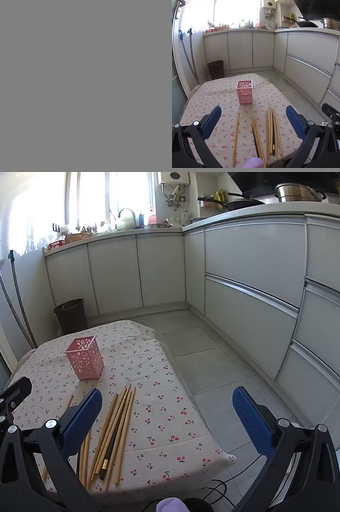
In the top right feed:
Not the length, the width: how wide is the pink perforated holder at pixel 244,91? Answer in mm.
approx. 69 mm

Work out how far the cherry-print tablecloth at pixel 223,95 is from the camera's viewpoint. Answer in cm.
approx. 46.6 cm

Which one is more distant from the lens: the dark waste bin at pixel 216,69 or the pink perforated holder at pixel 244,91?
the dark waste bin

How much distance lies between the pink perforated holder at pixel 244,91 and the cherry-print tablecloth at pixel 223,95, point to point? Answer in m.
approx. 0.182 m

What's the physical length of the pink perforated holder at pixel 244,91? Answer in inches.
approx. 4.9 in

